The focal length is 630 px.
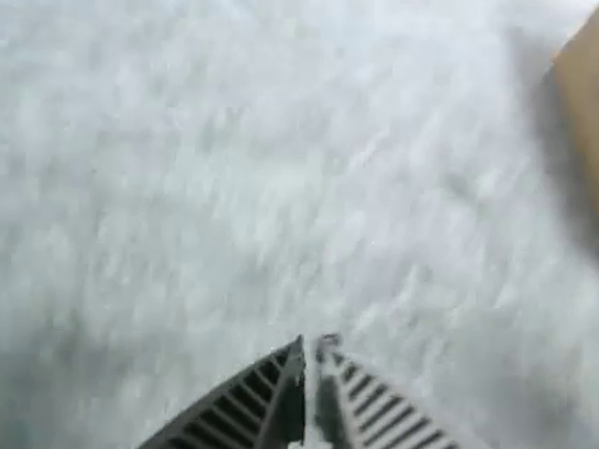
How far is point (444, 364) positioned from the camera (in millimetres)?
213

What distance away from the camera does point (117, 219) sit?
210mm

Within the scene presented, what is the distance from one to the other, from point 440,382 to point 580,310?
79 mm

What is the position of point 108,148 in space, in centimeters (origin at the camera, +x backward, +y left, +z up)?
(-22.6, 6.6, 2.6)

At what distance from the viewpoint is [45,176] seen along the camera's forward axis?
212 mm

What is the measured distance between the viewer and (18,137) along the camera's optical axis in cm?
21.8

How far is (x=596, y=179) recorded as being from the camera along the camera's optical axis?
0.987 ft

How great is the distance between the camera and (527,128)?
12.11 inches

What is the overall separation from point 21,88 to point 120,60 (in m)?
0.039

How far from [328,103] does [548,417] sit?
0.503 ft

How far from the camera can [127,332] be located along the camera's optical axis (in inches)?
7.40

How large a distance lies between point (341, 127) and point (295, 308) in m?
0.093

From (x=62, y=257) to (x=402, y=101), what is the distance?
16.6 centimetres

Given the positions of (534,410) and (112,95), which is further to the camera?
(112,95)

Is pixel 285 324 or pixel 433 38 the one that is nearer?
pixel 285 324

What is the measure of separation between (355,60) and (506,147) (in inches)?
3.21

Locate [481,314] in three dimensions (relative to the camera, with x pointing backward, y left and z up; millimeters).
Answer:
(-231, -68, -34)

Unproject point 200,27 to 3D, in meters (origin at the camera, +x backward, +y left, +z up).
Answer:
(-0.278, 0.042, 0.084)

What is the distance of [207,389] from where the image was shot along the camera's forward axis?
18.4cm

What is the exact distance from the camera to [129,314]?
192 millimetres

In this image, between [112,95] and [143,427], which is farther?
[112,95]

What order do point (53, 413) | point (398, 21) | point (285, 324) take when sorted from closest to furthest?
point (53, 413) < point (285, 324) < point (398, 21)

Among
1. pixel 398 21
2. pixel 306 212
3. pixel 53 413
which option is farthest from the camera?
pixel 398 21
